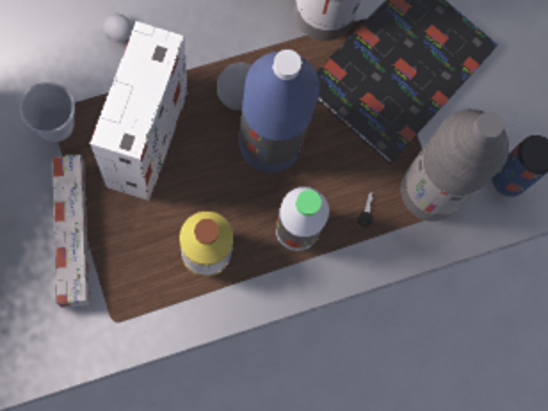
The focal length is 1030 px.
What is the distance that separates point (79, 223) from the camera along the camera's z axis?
1.34m

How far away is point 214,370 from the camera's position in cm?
207.7

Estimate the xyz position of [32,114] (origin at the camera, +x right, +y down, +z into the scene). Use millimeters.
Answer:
(-322, -122, 1384)

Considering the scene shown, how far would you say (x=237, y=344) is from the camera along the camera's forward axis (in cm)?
209.2

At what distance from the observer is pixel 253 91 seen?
1.19 metres

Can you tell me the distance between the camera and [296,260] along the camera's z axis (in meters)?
1.40

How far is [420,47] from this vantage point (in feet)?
4.79

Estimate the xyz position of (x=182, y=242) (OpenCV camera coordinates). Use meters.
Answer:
(-0.113, 0.045, 1.288)

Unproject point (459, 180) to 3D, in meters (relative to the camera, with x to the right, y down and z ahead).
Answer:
(0.220, -0.030, 1.206)

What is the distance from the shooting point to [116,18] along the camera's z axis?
1.42 metres

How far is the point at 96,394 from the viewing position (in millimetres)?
2054

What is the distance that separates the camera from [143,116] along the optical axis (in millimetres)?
1206
